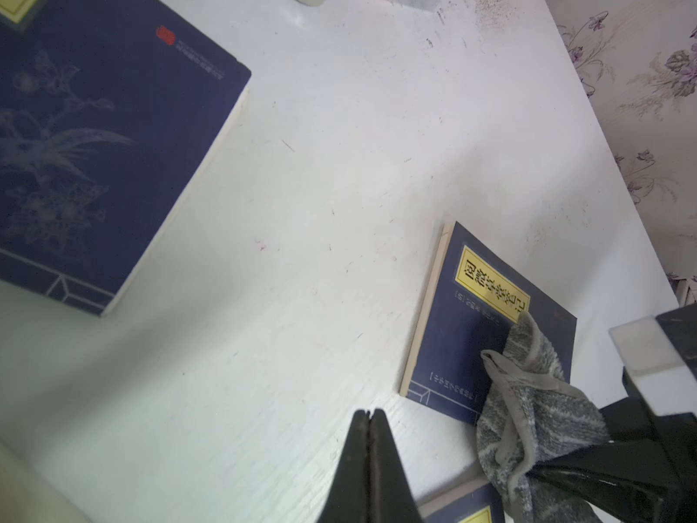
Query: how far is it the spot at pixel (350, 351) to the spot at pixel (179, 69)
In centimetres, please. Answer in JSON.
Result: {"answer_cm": 16.9}
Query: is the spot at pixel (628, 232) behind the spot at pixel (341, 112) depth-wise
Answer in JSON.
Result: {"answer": true}
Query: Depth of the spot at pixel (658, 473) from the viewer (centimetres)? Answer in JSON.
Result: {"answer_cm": 15.4}
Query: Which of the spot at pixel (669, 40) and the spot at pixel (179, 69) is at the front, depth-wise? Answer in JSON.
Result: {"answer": "spot at pixel (179, 69)"}
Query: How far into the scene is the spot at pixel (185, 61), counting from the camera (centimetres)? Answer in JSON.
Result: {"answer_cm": 15.3}
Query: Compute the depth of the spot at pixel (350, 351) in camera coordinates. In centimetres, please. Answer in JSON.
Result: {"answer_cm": 18.4}
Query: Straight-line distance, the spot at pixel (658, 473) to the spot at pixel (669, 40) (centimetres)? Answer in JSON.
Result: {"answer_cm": 56.5}
